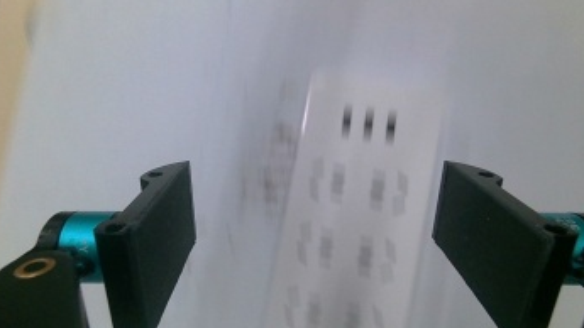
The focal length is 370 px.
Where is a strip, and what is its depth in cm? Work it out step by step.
Location: (347, 234)
Edge pixels: (282, 223), (417, 248)
Apparent span = √((417 − 282)² + (248 − 223)²) = 137 px
Actual span ≈ 8.8 cm
Depth = focal length × actual span / apparent span = 370 × 8.8 / 137 = 23.8 cm
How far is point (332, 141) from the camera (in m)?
0.250
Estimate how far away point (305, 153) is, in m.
0.254
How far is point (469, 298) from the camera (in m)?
0.240
